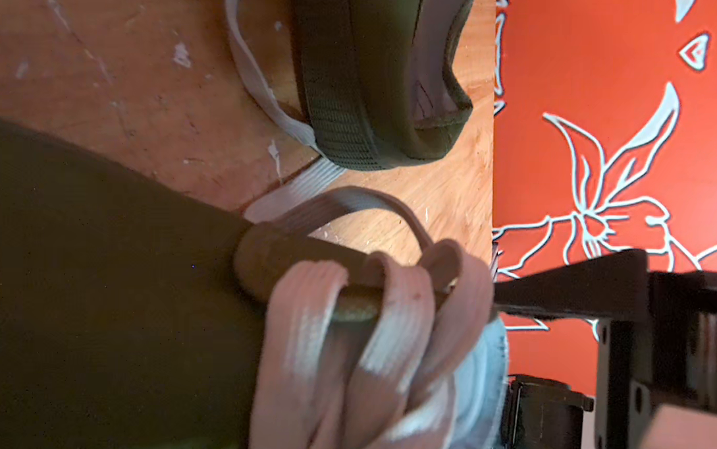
When you look at this photo, can you tell me which of the two, the point at (263, 197) or the point at (627, 59), is positioned farther away from the camera that took it?
=> The point at (627, 59)
is the point at (546, 26) further away than 30 centimeters from cam
=> Yep
Is the point at (270, 29) nearer the camera than the point at (49, 33), or is it the reverse?
=> The point at (49, 33)
Who's closer to the camera, the point at (111, 30) or the point at (367, 55)?
=> The point at (111, 30)
For the log: distance between the point at (270, 29) and the point at (49, 33)? Round it.
=> About 8 centimeters
How far is it from the point at (111, 30) over to the point at (367, 55)? Round it.
=> About 8 centimeters
What distance is there between the point at (263, 197) and the point at (627, 59)? Round it.
=> About 59 centimeters
